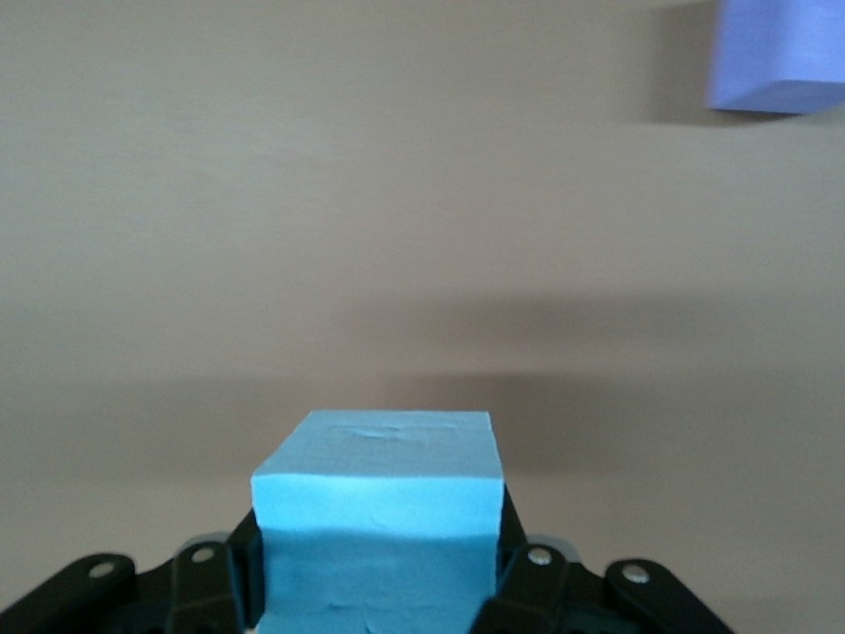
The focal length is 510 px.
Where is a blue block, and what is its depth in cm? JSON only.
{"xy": [376, 505], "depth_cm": 12.2}
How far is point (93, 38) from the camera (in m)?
0.288
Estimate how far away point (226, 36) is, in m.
0.288
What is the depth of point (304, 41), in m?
0.289
